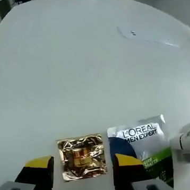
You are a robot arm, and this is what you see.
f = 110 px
Operator: Distance of the flat silver-and-green pouch at 145,144 from the lens?
Robot: 6.0 inches.
Operator: In the actual world, the flat silver-and-green pouch at 145,144 is how far from the white worktop at 66,67?
Robot: 7.5 inches.
Operator: Let me know whether the white worktop at 66,67 is farther from the camera than 10 inches. Write 1 for yes and 0 for no.
Robot: 0
Operator: In this picture, how far from the camera is the gold foil sachet at 82,157?
Robot: 5.4 inches.
Operator: Find the distance between the surface at 111,86 and the camera.
Robot: 7.6 inches.
Operator: Ranking the surface at 16,27 and the surface at 51,148 by distance from the camera, which comes out farther?
Robot: The surface at 16,27.
